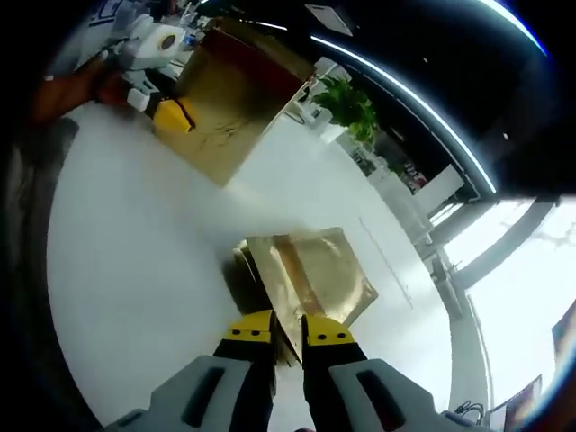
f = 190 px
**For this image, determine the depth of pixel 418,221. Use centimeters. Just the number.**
97.6

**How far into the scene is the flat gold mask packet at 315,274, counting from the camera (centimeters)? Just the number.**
19.3

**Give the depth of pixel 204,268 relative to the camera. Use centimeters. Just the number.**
14.5

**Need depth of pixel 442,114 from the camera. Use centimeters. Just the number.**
238.6

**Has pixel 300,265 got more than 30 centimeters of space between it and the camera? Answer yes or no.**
no

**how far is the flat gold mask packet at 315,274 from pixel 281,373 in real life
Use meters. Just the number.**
0.106

